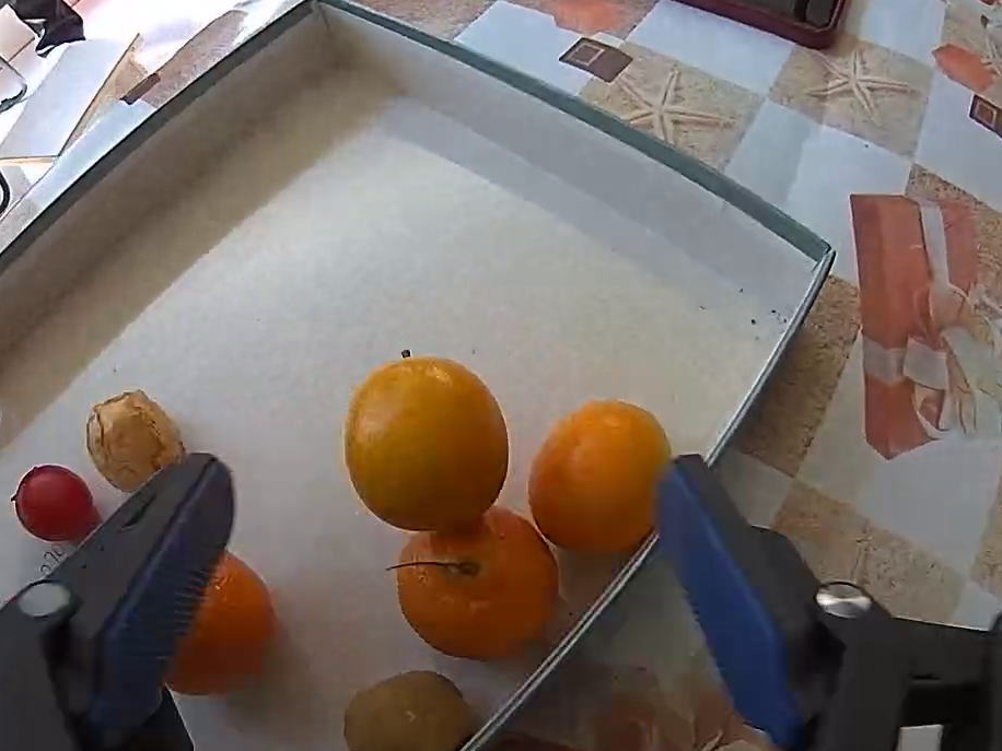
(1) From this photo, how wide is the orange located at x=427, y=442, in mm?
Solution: 32 millimetres.
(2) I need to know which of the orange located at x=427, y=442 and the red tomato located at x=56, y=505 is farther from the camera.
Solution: The red tomato.
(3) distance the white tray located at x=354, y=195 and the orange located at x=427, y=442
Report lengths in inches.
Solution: 4.9 inches.
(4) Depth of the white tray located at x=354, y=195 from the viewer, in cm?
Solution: 22.8 centimetres.
